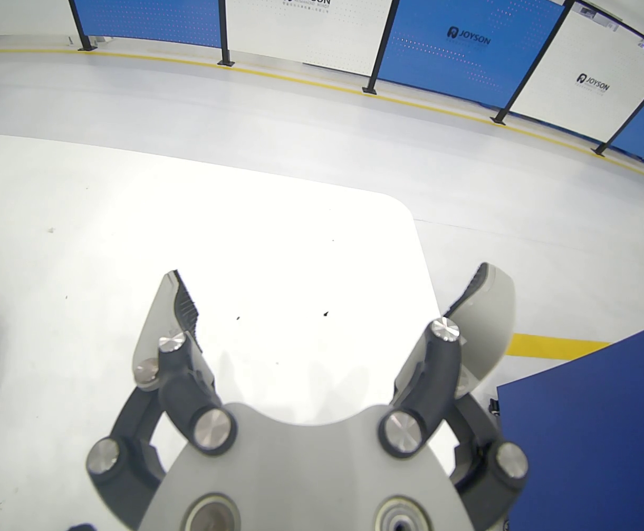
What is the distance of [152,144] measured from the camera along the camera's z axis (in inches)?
56.88

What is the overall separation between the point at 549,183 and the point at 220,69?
121.89 inches

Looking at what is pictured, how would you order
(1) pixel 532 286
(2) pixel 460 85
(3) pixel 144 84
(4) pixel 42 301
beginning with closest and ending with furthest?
(4) pixel 42 301, (1) pixel 532 286, (3) pixel 144 84, (2) pixel 460 85

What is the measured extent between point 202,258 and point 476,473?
29.8cm

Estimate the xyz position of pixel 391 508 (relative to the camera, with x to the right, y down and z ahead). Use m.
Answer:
(0.013, 0.047, 0.047)

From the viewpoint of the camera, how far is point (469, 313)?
0.090m

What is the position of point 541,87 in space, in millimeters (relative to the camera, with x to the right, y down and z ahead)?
(2217, -1788, 2385)

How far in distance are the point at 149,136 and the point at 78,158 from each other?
148.9 centimetres

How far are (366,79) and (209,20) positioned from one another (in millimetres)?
1537

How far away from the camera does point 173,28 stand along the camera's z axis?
213.0cm

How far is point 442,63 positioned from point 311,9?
1282mm

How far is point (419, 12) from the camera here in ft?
6.524

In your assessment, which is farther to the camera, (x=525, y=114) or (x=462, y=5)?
(x=525, y=114)

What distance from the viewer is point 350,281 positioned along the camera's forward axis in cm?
31.1

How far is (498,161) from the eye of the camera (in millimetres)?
2057

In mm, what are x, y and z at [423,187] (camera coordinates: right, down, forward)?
(630, -488, 1614)

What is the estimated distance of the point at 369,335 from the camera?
0.272 meters

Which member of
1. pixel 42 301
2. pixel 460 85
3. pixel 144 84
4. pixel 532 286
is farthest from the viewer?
pixel 460 85

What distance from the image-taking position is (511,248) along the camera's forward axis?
142.0 centimetres

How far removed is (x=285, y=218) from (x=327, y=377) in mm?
216

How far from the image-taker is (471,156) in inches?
79.49

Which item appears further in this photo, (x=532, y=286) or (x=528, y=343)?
(x=532, y=286)

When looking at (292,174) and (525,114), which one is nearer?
(292,174)
